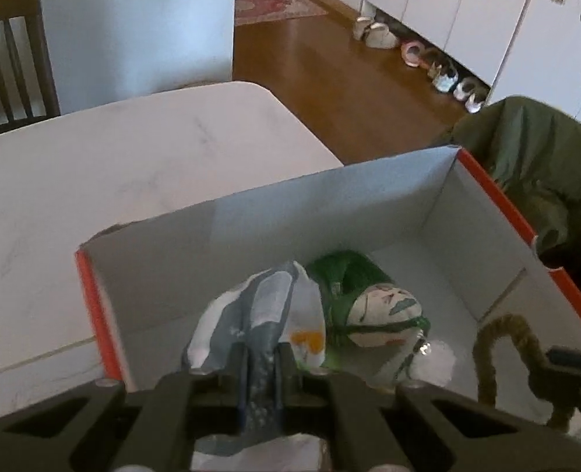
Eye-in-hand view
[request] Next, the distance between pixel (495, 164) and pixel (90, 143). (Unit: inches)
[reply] 22.2
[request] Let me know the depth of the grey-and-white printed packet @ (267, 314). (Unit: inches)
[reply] 5.7
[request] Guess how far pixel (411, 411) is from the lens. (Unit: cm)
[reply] 8.3
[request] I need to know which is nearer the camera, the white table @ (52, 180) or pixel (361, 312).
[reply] pixel (361, 312)
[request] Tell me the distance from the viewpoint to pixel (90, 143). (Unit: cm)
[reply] 42.7
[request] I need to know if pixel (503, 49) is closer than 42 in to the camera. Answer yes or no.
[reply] No.
